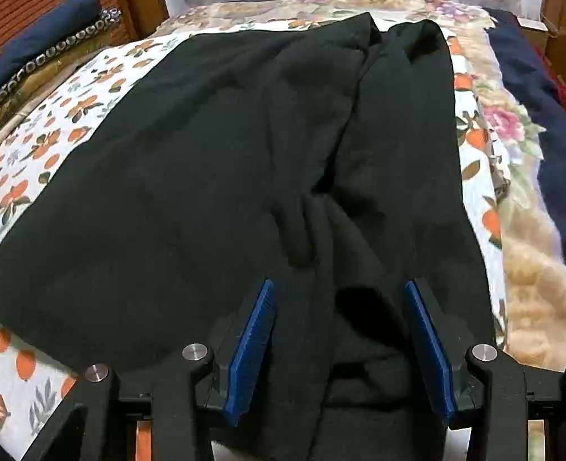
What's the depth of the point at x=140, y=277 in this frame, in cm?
about 16.6 centimeters
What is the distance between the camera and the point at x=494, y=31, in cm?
about 95.3 centimeters
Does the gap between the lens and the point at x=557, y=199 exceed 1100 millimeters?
no
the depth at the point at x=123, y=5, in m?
about 1.206 meters
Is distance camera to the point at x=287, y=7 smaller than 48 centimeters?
no
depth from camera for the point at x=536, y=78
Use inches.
about 28.3 inches
